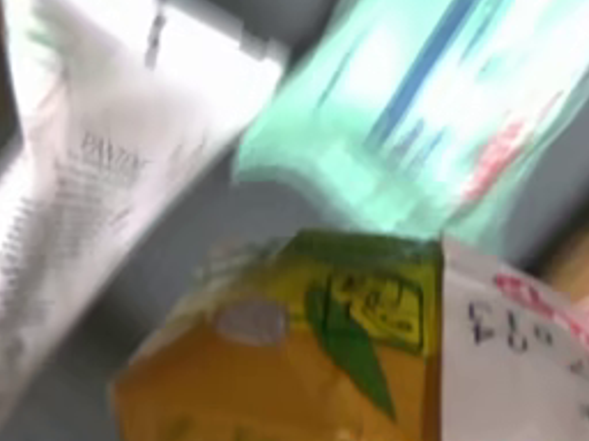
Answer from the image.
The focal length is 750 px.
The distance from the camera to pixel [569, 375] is 72 mm.
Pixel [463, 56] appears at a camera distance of 187 mm.
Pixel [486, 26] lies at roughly 184 mm from the camera.
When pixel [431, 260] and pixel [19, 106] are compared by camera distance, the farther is pixel [19, 106].
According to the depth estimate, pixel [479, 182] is 193 mm from the camera.
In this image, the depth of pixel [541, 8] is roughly 181 mm.
